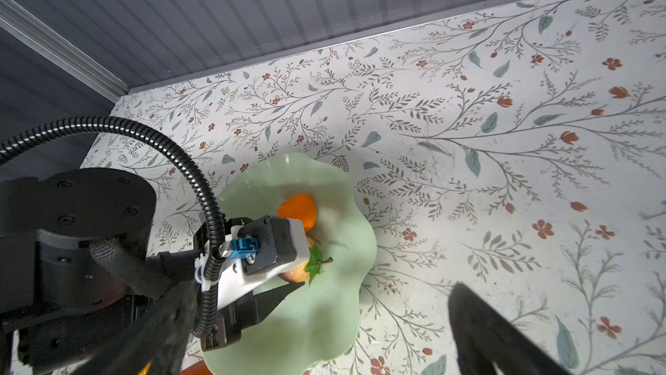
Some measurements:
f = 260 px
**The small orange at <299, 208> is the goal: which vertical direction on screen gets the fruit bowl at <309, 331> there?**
up

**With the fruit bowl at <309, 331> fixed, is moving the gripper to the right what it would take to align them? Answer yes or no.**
no

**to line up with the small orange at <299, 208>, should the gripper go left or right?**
left

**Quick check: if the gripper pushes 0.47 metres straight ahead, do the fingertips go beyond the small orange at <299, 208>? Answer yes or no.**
yes

